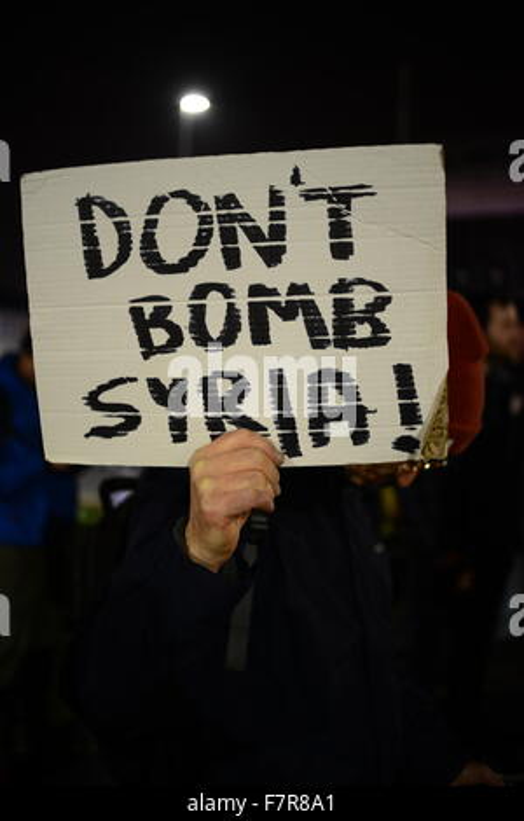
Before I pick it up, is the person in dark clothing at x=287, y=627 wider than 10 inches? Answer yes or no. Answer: Yes
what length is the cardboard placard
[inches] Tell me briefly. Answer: around 17.8 inches
